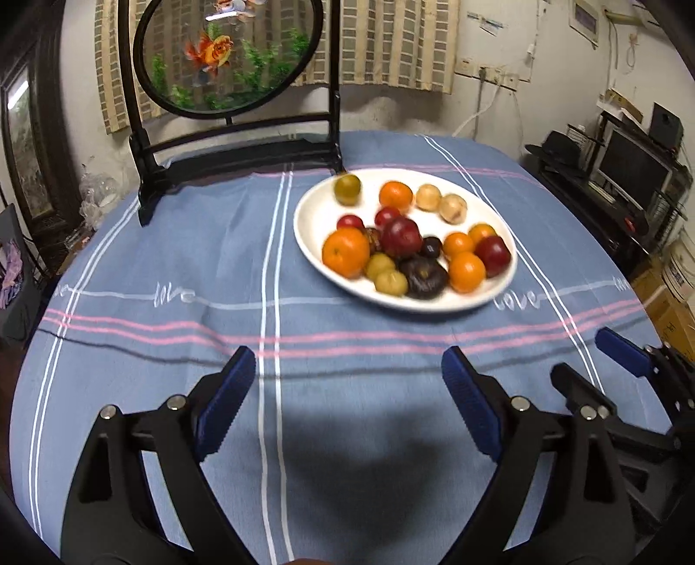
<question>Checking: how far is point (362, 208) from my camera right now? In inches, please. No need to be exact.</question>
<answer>13 inches</answer>
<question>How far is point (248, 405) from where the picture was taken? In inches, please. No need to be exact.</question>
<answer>7 inches</answer>
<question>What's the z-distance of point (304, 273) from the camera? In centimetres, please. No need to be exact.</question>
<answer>27 centimetres</answer>
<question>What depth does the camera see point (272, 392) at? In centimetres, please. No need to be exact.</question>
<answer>18 centimetres</answer>
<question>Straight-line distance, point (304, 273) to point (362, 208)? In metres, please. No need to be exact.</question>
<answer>0.13 metres</answer>
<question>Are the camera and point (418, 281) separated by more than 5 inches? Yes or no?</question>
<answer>yes</answer>
